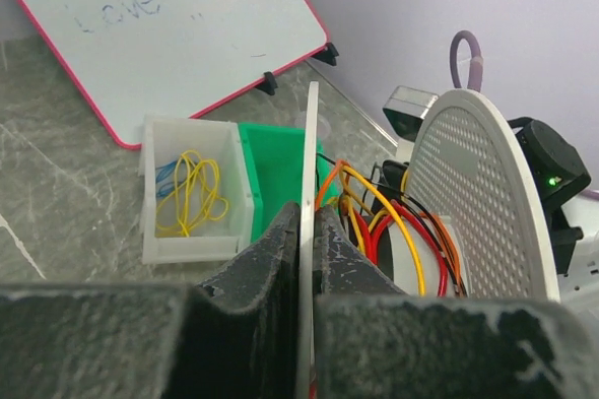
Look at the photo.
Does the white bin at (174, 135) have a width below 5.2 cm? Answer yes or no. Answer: No.
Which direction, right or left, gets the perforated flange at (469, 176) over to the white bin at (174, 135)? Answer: left
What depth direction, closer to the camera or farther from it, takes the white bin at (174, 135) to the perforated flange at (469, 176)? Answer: closer
